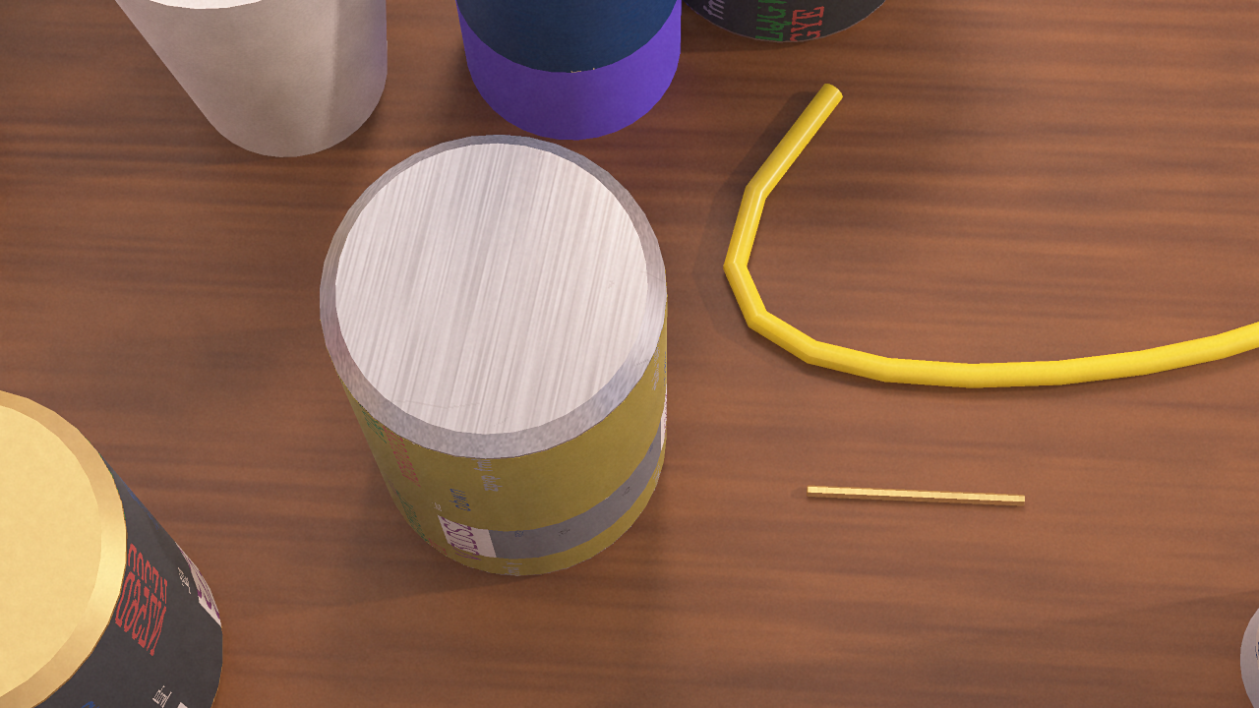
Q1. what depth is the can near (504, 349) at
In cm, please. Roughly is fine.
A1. around 44 centimetres

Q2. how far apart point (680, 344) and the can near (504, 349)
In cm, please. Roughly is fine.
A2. around 12 centimetres

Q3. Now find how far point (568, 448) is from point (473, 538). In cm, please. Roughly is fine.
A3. around 7 centimetres

